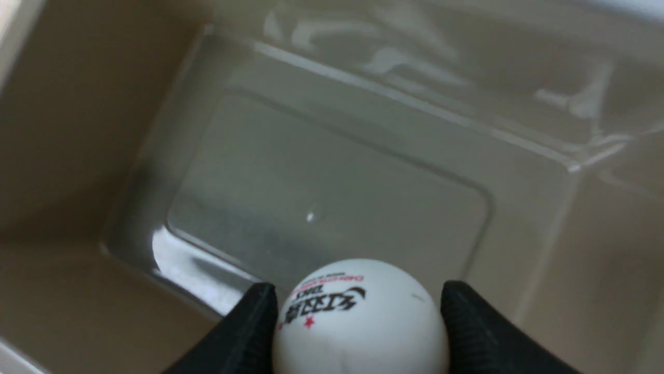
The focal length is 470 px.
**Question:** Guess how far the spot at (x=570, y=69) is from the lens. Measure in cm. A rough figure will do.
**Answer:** 19 cm

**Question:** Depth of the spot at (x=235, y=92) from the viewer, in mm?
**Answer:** 283 mm

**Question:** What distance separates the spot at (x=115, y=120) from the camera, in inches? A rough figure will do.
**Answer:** 11 in

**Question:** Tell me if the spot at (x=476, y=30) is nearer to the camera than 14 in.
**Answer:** yes

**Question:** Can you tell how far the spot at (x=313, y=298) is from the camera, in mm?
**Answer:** 93 mm

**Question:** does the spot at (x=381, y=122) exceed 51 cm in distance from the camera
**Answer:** no

